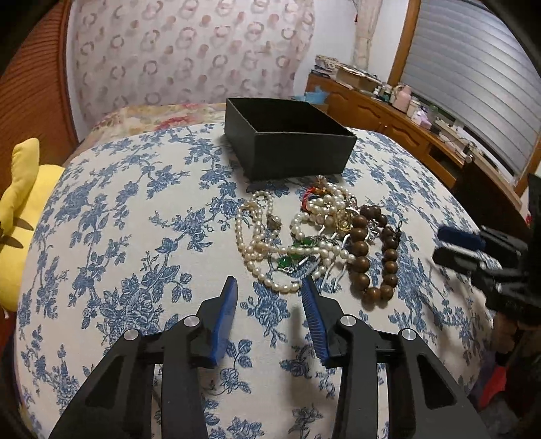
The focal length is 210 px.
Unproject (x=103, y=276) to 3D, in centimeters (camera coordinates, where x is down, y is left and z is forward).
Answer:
(3.6, 12.8, 11.8)

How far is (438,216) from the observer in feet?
0.80

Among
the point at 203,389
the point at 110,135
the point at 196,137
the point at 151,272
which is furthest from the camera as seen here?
the point at 110,135

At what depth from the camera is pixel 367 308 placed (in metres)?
0.14

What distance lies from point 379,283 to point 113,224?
24.1cm

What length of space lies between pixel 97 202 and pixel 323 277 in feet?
0.76

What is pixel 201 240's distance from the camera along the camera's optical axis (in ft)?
0.52

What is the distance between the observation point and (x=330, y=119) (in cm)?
24.3

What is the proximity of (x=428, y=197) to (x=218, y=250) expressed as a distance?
1.105 feet

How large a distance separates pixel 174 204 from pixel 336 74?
2.05 metres

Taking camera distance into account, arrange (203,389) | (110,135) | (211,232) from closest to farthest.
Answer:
(203,389), (211,232), (110,135)

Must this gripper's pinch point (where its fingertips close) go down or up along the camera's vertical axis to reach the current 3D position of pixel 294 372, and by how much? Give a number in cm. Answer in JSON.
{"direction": "down", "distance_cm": 5.3}

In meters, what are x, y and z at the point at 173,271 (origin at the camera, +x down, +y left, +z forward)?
(0.030, 0.069, 0.136)

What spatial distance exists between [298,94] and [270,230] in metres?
2.33

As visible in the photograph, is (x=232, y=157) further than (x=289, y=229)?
Yes

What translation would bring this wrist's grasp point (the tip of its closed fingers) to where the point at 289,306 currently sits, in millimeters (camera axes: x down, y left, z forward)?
(17, -13, 4)

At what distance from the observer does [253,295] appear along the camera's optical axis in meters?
0.14

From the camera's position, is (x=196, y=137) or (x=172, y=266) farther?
(x=196, y=137)

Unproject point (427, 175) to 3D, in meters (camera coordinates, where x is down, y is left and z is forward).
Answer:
(-0.118, -0.339, 0.342)

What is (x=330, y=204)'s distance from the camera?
0.613ft

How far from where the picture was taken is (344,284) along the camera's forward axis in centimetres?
15.1

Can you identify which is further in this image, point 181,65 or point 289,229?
point 181,65

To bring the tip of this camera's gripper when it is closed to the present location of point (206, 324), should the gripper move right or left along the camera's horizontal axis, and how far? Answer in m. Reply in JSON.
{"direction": "left", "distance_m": 0.027}

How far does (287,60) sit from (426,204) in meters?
2.10

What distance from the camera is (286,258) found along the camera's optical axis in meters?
0.16

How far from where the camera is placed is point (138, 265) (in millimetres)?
132

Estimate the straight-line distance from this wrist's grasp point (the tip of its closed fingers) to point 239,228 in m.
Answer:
0.06
